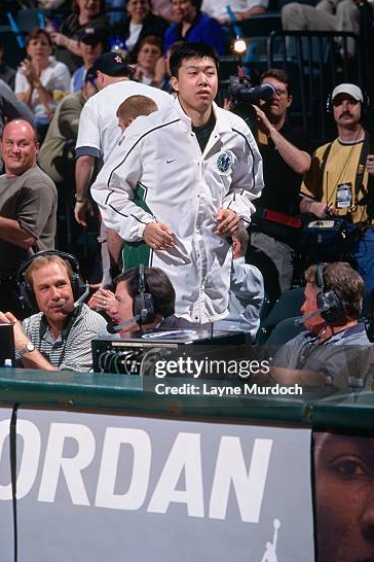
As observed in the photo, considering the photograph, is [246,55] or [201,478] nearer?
[201,478]

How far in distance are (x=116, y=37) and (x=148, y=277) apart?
25.0 feet

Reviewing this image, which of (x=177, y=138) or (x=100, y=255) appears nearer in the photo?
(x=177, y=138)

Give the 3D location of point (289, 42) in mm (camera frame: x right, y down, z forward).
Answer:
(688, -1601, 13521)

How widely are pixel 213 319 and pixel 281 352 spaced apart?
207cm

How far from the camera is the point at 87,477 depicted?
6022mm

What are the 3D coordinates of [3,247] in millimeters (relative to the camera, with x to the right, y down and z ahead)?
(-866, -158, 9489)

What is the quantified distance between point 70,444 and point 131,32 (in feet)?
29.6

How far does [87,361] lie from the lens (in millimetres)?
7430

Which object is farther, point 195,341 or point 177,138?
point 177,138

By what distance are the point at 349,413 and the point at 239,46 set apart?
4.75 metres

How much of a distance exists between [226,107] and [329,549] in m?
4.44

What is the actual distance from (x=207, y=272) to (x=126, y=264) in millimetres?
379

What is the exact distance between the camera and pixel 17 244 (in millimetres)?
9531

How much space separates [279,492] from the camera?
18.2 ft

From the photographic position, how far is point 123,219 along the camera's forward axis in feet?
28.0

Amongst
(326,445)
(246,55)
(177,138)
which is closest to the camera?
(326,445)

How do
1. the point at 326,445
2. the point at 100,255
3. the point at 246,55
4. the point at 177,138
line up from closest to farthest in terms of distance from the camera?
the point at 326,445 → the point at 177,138 → the point at 100,255 → the point at 246,55

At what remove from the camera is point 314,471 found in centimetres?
549

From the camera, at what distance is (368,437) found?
17.7 ft

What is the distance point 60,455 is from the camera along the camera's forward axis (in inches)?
240

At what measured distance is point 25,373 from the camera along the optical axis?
6347 mm

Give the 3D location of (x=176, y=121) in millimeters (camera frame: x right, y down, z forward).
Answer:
(-46, -672, 8500)
